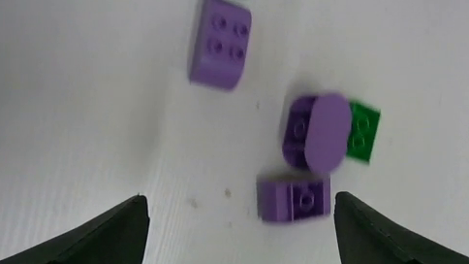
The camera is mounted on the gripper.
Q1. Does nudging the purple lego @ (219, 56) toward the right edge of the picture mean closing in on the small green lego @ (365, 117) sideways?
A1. Yes

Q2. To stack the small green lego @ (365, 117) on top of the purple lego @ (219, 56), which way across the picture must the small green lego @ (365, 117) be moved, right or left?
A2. Left

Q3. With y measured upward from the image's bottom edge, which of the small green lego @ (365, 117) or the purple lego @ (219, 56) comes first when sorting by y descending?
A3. The purple lego

